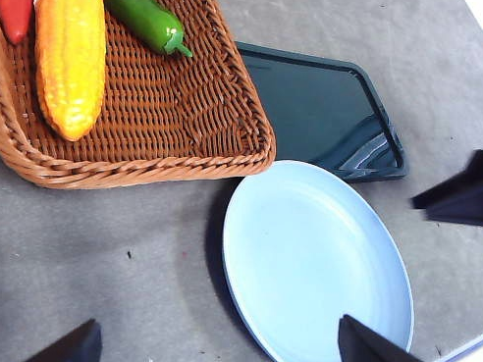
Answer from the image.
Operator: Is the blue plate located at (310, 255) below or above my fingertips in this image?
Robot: above
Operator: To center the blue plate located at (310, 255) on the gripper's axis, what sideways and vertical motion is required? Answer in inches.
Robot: right 3.1 in, down 3.9 in
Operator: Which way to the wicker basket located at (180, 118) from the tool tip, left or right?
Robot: left
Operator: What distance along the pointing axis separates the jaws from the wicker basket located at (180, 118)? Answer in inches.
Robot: 11.0 in
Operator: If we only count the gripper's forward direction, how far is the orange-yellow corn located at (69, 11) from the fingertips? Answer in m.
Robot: 0.222 m
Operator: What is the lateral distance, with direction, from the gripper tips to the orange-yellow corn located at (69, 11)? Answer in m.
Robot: left 0.102 m
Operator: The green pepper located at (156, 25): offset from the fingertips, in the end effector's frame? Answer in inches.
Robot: left 2.1 in, up 3.7 in, forward 11.3 in
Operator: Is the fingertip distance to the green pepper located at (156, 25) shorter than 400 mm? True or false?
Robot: true
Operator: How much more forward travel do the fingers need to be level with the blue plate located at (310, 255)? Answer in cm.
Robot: 26.1 cm
